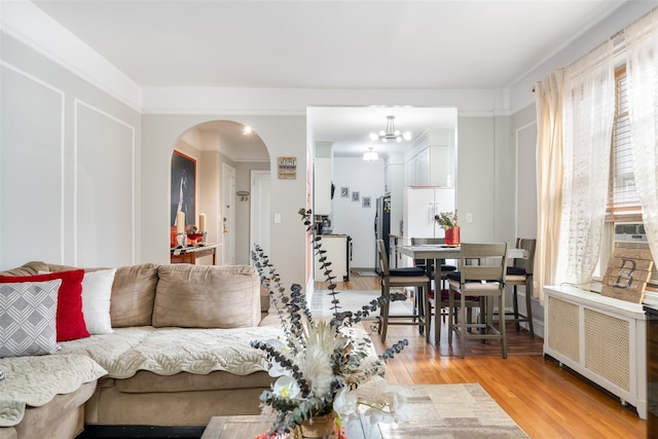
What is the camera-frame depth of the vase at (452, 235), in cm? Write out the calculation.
Edge pixels: (452, 226), (452, 245)
Real size across the view: about 19.3 cm
Size in the image = 245 - 226 = 19 px
Focal length: about 400 px
Distance from the camera = focal length * real size / size in the image = 400 * 19.3 / 19 = 406.3 cm
